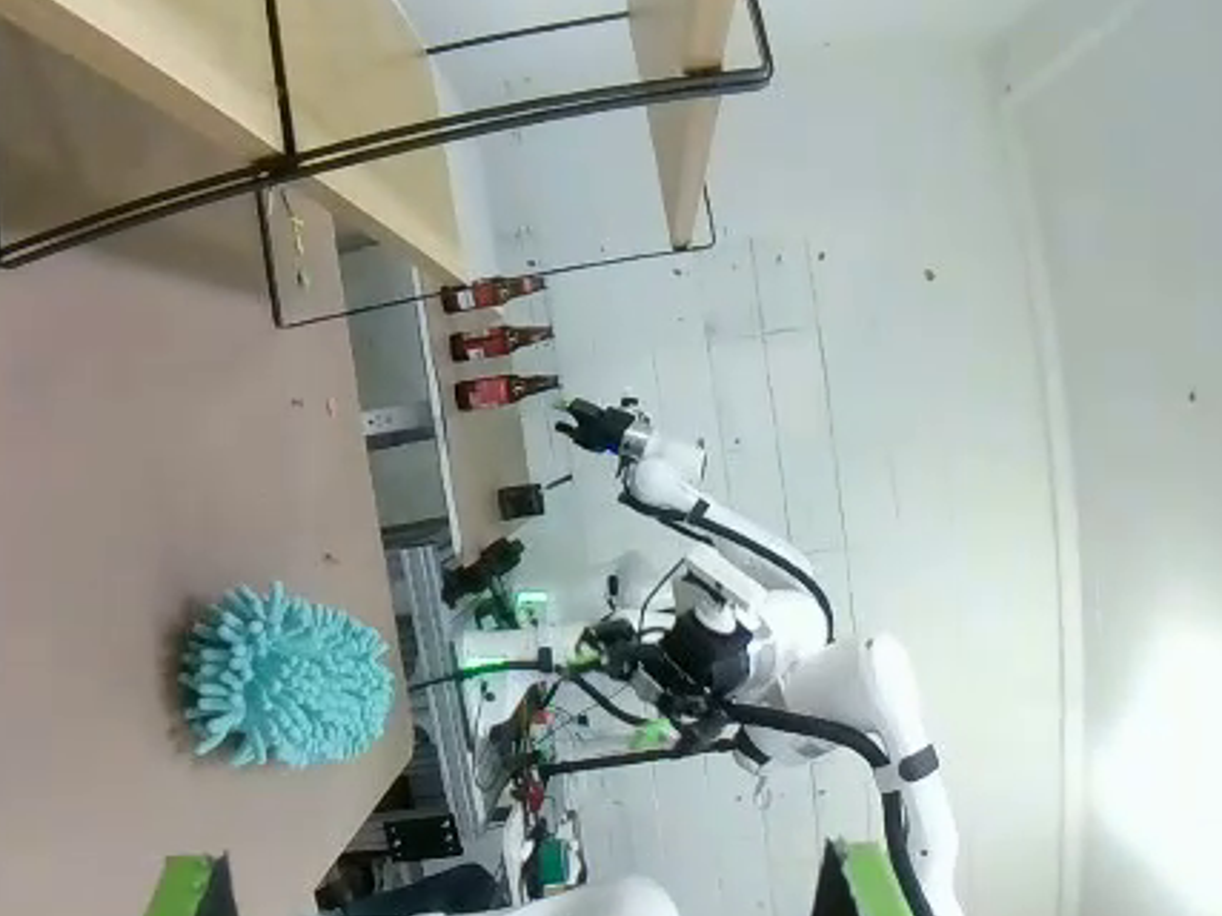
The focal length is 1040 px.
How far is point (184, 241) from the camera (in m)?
0.65
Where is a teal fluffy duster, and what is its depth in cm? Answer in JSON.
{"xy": [284, 679], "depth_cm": 60.7}
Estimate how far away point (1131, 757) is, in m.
2.70
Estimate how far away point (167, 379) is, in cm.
61.0
